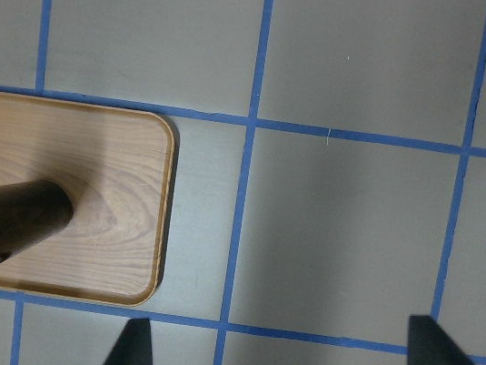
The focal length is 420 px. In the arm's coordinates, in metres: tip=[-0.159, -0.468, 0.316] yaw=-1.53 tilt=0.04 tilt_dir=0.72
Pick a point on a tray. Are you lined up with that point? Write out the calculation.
Tray: at (109, 156)
Where the gripper would land: (261, 203)
Error right in the image ≈ -0.172 m
Error up in the image ≈ 0.057 m
Image right, in the arm's axes = (cos(yaw), sin(yaw)) = (cos(-1.53), sin(-1.53)) = (0.041, -0.999)
Image up, in the arm's axes = (-sin(yaw), cos(yaw)) = (0.999, 0.041)
Move = error right * image right + error up * image up = -0.172 * (0.041, -0.999) + 0.057 * (0.999, 0.041) = (0.050, 0.174) m
Goal = tip + move = (-0.159, -0.468) + (0.050, 0.174) = (-0.109, -0.294) m
Length of the move = sqrt(0.050^2 + 0.174^2) = 0.181 m
Lined up (within 0.02 m)? 0.181 >= 0.02, so no
